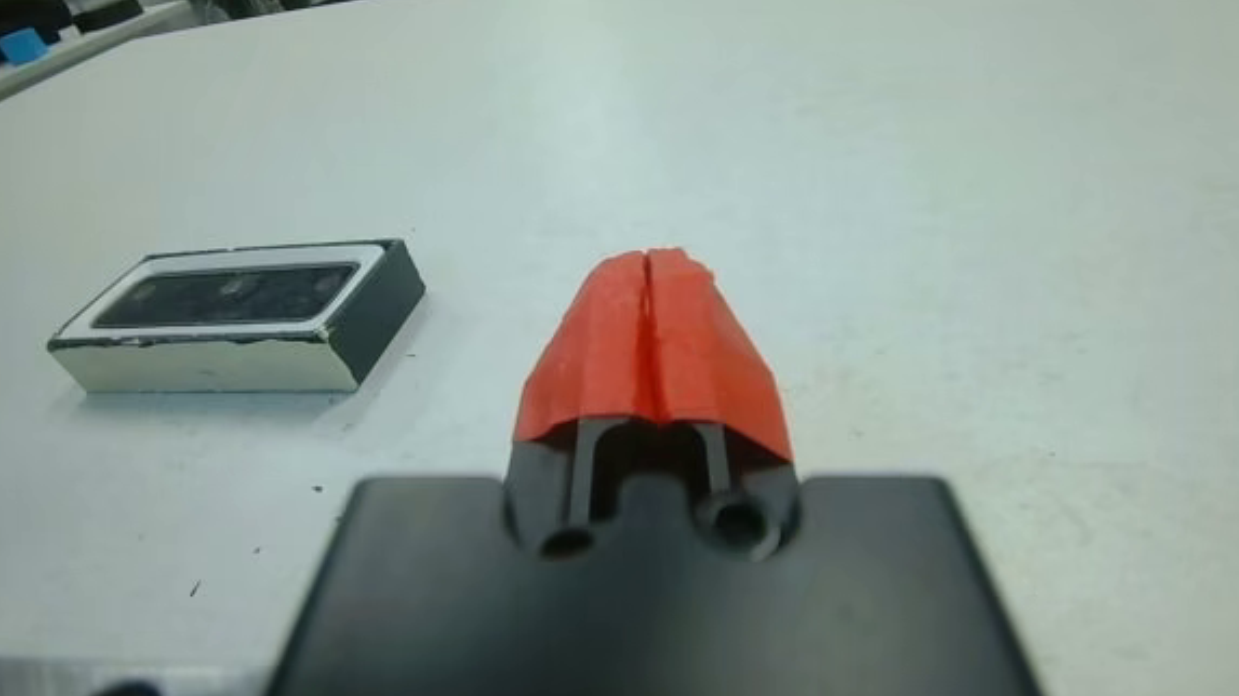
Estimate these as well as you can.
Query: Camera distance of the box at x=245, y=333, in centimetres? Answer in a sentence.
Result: The box at x=245, y=333 is at a depth of 17.9 centimetres.
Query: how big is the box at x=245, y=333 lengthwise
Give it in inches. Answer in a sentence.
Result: Physically, the box at x=245, y=333 is about 4.4 inches in length.
